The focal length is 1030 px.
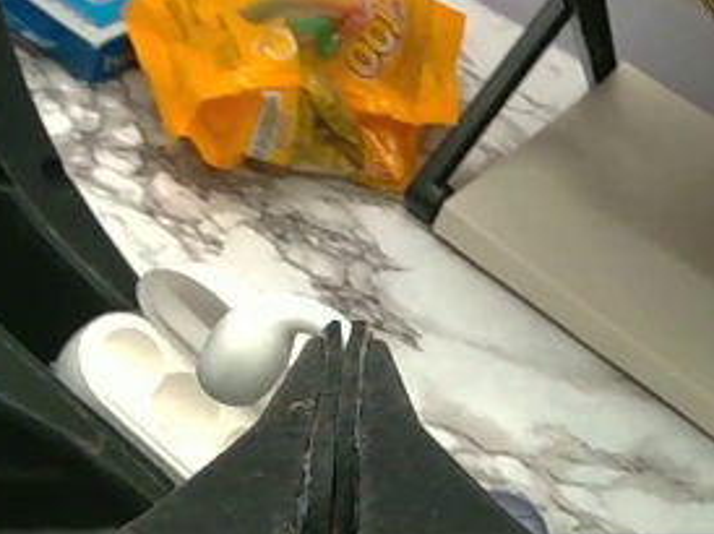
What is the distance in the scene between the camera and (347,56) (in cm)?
61.8

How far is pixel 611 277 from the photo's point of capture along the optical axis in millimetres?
589

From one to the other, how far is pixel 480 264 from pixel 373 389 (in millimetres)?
482

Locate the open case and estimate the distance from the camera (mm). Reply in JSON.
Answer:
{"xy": [128, 373], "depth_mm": 201}

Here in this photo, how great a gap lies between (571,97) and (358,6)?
20.8 centimetres

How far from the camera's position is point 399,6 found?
0.646m

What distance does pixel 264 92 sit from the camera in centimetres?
55.9

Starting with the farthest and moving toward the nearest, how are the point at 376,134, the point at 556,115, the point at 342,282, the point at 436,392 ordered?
the point at 556,115 > the point at 376,134 > the point at 342,282 > the point at 436,392

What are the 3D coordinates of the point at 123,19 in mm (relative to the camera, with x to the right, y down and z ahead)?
(-145, -155, 638)

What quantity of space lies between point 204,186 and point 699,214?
1.022ft

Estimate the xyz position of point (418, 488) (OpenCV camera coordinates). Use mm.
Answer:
(5, 20, 91)

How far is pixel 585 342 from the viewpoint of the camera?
577 mm

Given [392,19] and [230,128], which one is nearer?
[230,128]

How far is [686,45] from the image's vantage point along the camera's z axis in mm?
719

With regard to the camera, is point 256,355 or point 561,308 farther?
point 561,308

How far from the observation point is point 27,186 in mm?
211

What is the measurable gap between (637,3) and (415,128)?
22.1cm

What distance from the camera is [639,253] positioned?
0.608 meters
